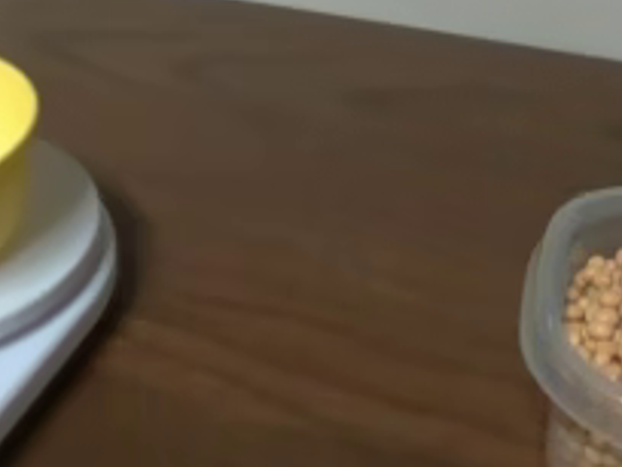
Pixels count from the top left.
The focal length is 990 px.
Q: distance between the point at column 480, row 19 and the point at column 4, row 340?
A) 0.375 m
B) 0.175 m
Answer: A
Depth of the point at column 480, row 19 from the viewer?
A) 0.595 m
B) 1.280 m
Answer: A
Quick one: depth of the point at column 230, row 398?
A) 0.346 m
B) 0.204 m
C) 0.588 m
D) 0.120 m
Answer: A
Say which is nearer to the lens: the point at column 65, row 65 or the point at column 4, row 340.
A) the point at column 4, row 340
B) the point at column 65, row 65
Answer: A
